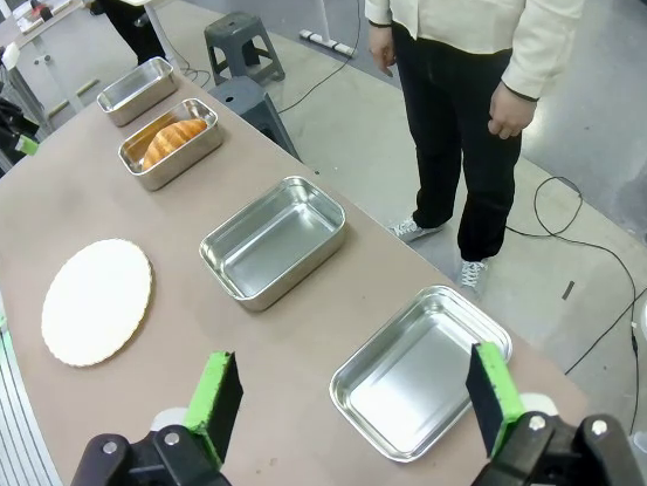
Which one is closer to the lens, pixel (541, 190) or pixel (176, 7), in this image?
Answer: Pixel (541, 190)
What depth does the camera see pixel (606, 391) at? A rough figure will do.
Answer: 114 cm
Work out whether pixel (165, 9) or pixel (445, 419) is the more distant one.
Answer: Pixel (165, 9)
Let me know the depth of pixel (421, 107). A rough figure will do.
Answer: 104 cm
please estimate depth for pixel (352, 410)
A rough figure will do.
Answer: 45 cm
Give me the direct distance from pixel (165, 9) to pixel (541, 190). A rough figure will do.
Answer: 359 cm
